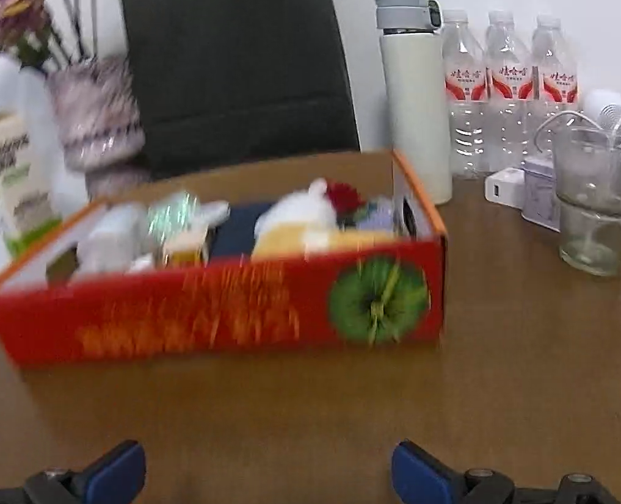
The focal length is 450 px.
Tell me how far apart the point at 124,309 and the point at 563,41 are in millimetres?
581

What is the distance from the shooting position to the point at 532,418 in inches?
7.76

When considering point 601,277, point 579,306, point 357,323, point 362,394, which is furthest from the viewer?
point 601,277

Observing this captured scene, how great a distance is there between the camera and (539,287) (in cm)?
30.7

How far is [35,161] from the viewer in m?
0.49

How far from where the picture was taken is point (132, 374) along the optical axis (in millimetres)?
271

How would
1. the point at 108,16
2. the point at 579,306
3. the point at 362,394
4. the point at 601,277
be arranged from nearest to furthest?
the point at 362,394, the point at 579,306, the point at 601,277, the point at 108,16

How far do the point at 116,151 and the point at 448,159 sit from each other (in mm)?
392

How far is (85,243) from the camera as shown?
354 mm

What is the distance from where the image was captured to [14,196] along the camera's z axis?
0.48 meters

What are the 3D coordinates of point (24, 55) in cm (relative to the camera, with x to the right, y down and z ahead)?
(-35.6, -27.7, 46.7)

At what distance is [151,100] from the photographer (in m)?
0.50

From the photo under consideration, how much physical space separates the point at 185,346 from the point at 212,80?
340 mm

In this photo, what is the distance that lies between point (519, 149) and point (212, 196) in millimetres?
383

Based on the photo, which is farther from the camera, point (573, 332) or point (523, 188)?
point (523, 188)

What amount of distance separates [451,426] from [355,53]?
19.45 inches

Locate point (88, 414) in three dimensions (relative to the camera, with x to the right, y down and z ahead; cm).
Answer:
(-13.6, 9.5, 24.1)

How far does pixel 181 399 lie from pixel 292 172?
266 mm

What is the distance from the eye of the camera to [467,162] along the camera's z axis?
557 mm

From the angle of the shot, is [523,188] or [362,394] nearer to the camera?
[362,394]

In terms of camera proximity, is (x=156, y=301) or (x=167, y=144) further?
(x=167, y=144)

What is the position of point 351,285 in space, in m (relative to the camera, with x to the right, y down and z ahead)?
(0.022, 0.018, 0.242)

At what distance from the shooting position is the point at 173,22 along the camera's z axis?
467 millimetres
